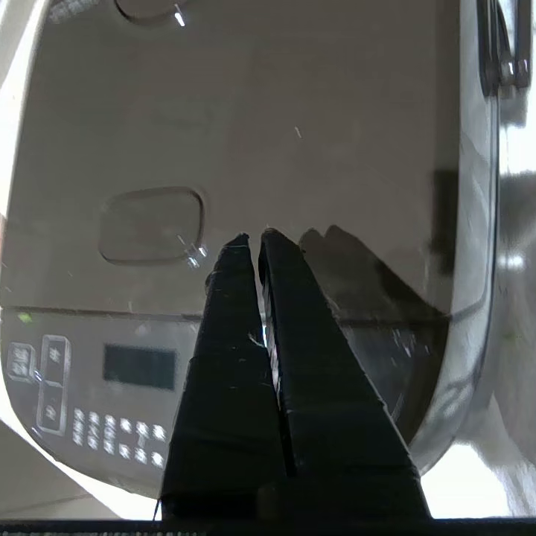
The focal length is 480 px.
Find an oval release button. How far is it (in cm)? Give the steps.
Position in the image: (151, 223)
Endpoints: (150, 266), (151, 188)
Size in the image = sqrt((151 - 150)**2 + (266 - 188)**2) = 78 px
Actual size ~ 3.4 cm
Distance = focal length * actual size / size in the image = 480 * 3.4 / 78 = 20.9 cm
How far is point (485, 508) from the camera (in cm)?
26.0
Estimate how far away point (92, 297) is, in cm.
22.4
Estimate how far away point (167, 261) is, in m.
0.20
